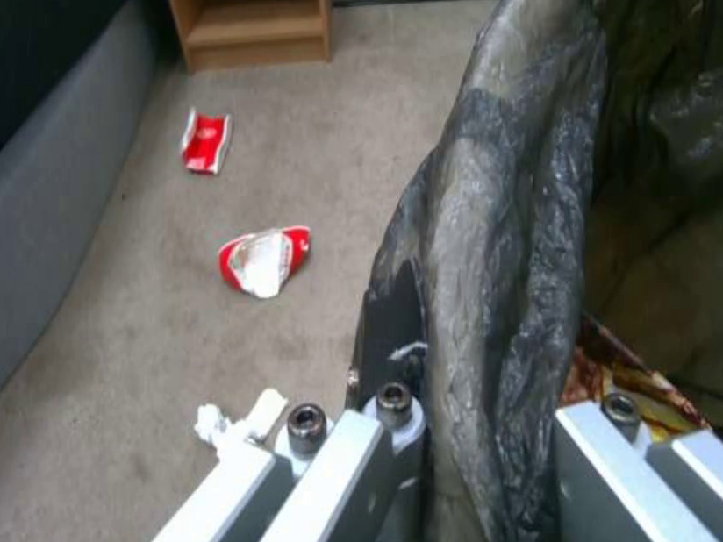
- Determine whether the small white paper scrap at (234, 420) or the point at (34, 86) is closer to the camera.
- The small white paper scrap at (234, 420)
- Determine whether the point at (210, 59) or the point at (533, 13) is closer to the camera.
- The point at (533, 13)
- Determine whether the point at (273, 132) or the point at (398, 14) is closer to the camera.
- The point at (273, 132)
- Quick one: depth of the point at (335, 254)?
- Roughly 76.0 centimeters
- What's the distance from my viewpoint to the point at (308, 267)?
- Roughly 74.7 centimeters
